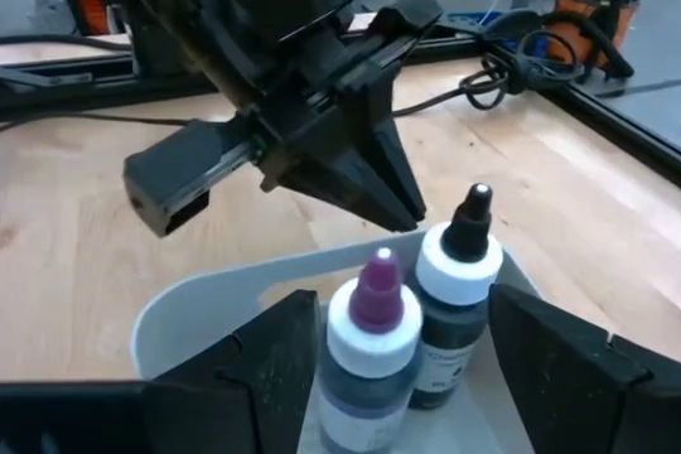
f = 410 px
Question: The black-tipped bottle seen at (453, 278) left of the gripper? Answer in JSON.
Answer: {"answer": false}

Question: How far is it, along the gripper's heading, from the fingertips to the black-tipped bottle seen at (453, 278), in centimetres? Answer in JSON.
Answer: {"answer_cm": 2.2}

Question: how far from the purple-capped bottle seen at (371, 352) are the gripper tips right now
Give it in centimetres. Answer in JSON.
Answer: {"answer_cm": 1.9}

